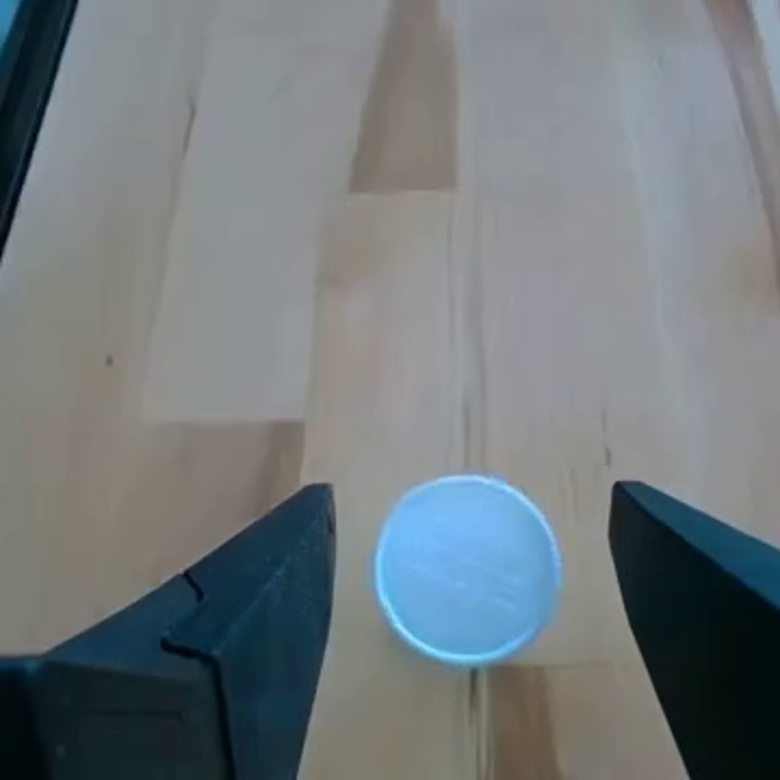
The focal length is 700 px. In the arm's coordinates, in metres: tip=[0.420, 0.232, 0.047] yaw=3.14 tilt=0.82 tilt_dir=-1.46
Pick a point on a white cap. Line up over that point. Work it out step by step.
White cap: pixel (469, 566)
Going straight down, the gripper lands at: (486, 510)
Error right in the image ≈ -0.003 m
Error up in the image ≈ -0.009 m
Image right, in the arm's axes = (cos(yaw), sin(yaw)) = (cos(3.14), sin(3.14)) = (-1.000, 0.002)
Image up, in the arm's axes = (-sin(yaw), cos(yaw)) = (-0.002, -1.000)
Move = error right * image right + error up * image up = -0.003 * (-1.000, 0.002) + (-0.009) * (-0.002, -1.000) = (0.003, 0.009) m
New position = tip + move = (0.420, 0.232) + (0.003, 0.009) = (0.423, 0.241) m
Distance to move = sqrt(0.003^2 + 0.009^2) = 0.009 m
Already lined up (within 0.02 m)? 0.009 < 0.02, so yes
